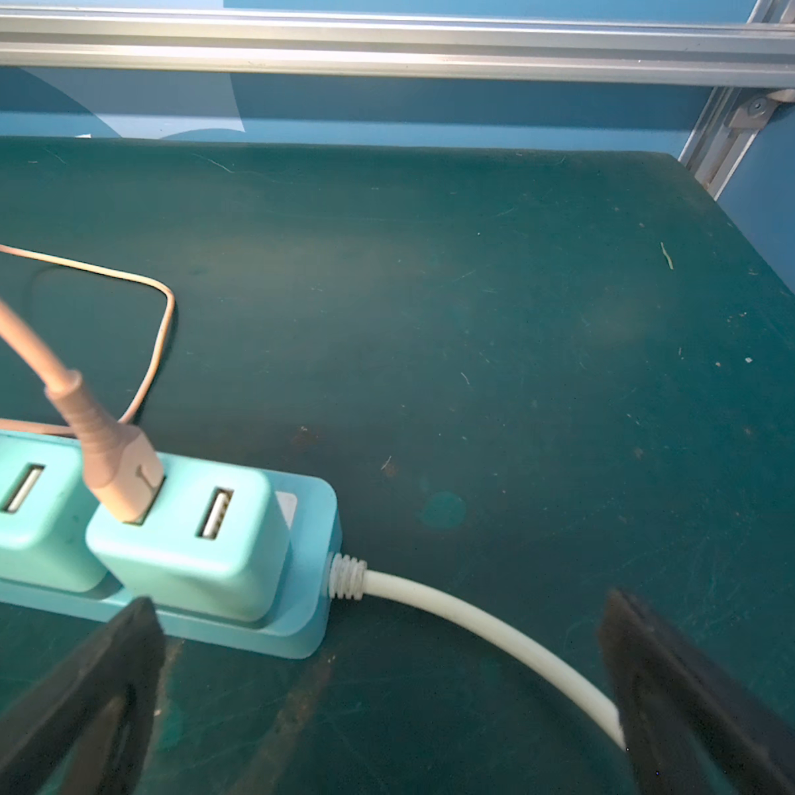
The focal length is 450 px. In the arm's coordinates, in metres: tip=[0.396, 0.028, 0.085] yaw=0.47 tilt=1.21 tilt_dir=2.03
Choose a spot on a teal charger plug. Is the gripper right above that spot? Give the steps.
Teal charger plug: at (204, 553)
Where the gripper would land: (365, 698)
Error right in the image ≈ -0.042 m
Error up in the image ≈ 0.017 m
Image right, in the arm's axes = (cos(yaw), sin(yaw)) = (cos(0.47), sin(0.47)) = (0.892, 0.453)
Image up, in the arm's axes = (-sin(yaw), cos(yaw)) = (-0.453, 0.892)
Move = error right * image right + error up * image up = -0.042 * (0.892, 0.453) + 0.017 * (-0.453, 0.892) = (-0.045, -0.004) m
Goal = tip + move = (0.396, 0.028) + (-0.045, -0.004) = (0.351, 0.024) m
Length of the move = sqrt((-0.045)^2 + (-0.004)^2) = 0.045 m
Lined up (within 0.02 m)? 0.045 >= 0.02, so no
